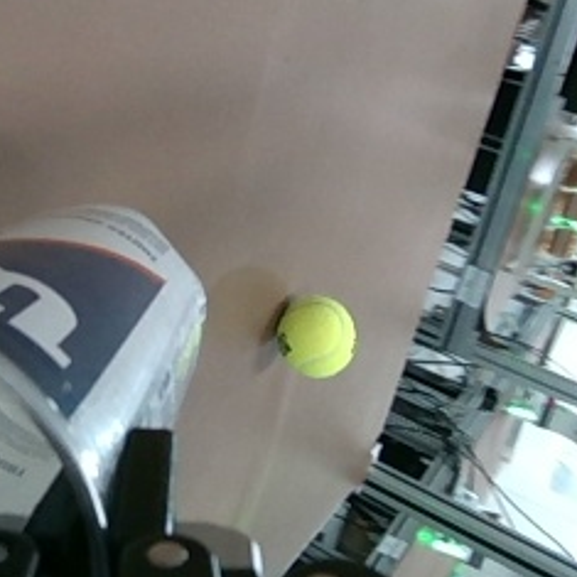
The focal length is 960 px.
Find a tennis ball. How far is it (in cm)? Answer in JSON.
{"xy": [313, 327], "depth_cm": 79.5}
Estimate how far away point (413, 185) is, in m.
1.086
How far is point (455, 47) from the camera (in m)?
1.039
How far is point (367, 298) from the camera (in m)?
1.083
